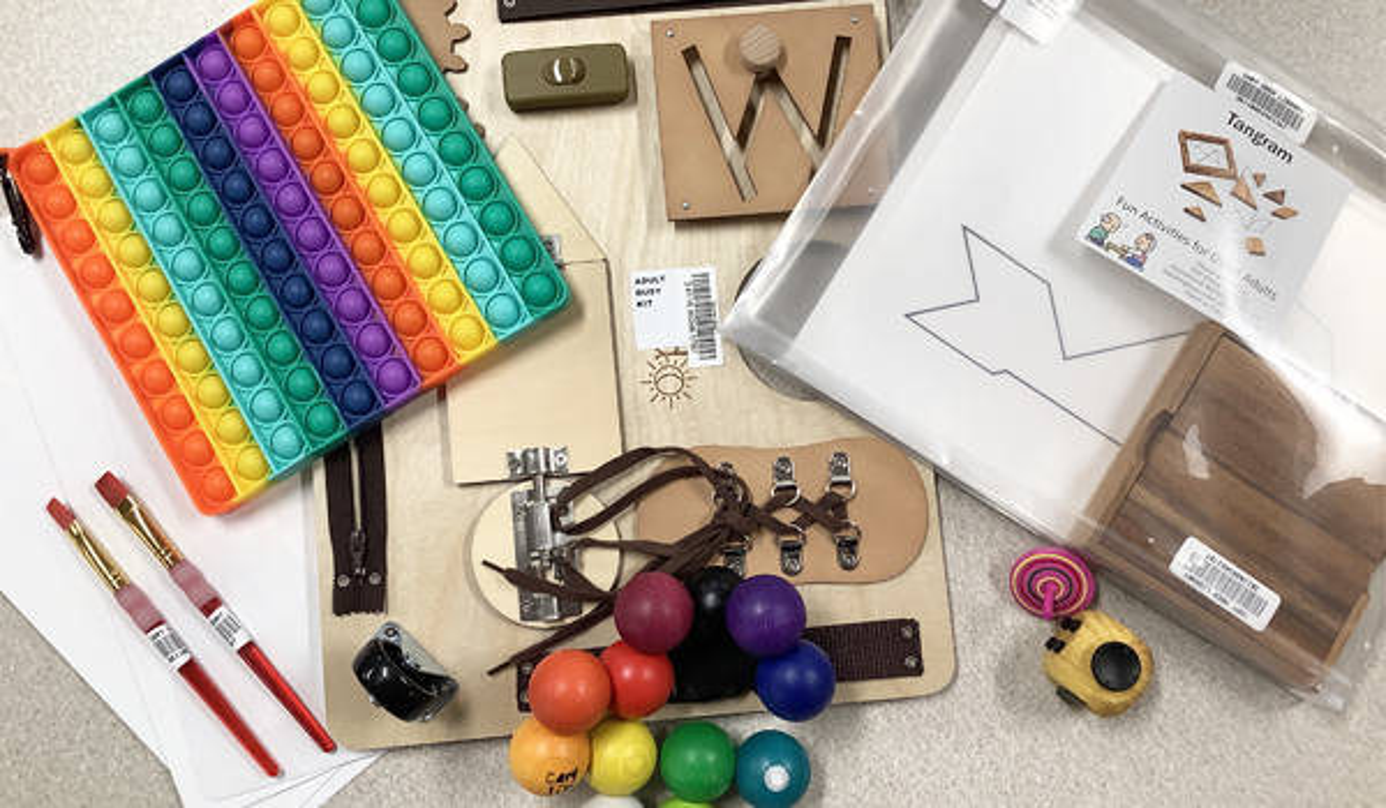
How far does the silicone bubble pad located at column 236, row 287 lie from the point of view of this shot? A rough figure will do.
About 65 centimetres
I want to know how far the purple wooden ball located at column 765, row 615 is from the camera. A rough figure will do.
About 59 centimetres
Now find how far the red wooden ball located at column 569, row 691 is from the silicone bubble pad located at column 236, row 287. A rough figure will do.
About 24 centimetres
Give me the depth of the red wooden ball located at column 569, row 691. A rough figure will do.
About 59 centimetres
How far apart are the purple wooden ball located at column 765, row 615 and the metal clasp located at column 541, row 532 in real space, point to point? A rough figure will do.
About 12 centimetres
